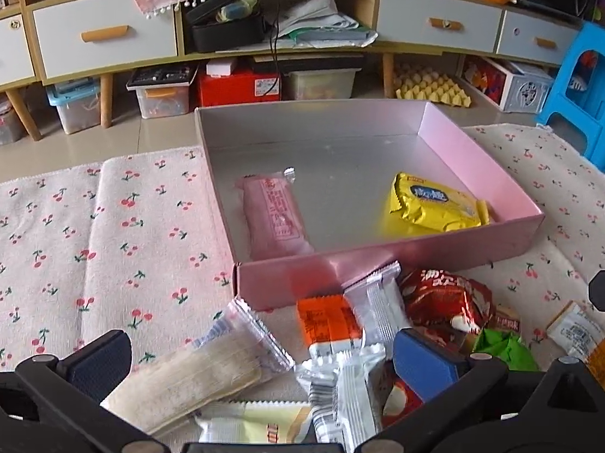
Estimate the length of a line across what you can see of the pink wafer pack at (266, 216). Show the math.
Physical size ≈ 3.7 cm
Endpoints: (245, 220), (299, 211)
Size in the image = sqrt((299 - 245)^2 + (220 - 211)^2) = 55 px
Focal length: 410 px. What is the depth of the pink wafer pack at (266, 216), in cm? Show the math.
Distance from the camera = focal length * physical size / size in the image = 410 * 3.7 / 55 = 27.6 cm
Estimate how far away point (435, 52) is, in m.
1.070
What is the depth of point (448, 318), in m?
0.227
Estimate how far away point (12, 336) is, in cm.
22.9
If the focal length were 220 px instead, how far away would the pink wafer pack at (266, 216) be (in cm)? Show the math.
Distance from the camera = focal length * physical size / size in the image = 220 * 3.7 / 55 = 14.8 cm
